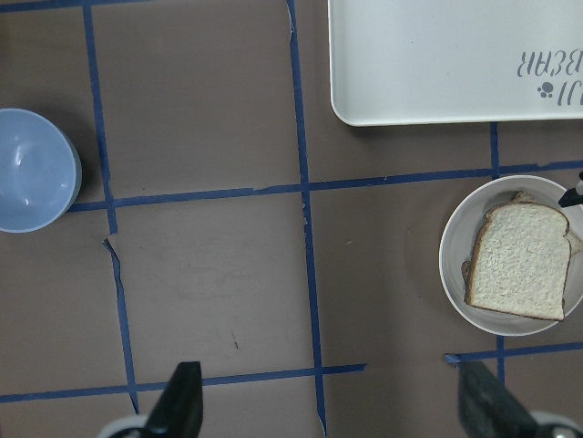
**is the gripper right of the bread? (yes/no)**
No

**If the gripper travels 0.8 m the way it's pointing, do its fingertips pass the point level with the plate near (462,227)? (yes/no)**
Yes

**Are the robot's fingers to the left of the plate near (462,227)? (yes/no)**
Yes

